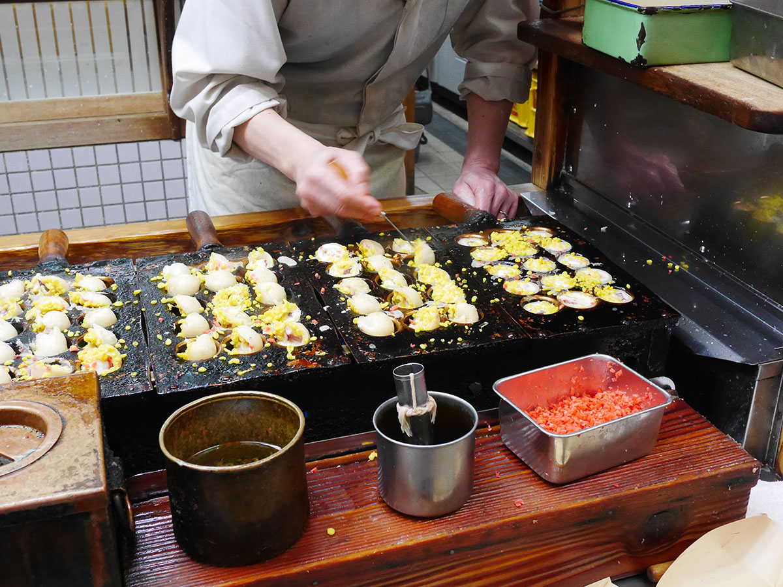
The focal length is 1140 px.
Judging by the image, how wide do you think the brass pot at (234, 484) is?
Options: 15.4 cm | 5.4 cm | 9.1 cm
15.4 cm
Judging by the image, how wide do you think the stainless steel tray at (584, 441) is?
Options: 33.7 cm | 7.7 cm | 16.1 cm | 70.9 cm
16.1 cm
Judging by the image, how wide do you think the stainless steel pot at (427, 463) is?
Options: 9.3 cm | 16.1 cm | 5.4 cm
9.3 cm
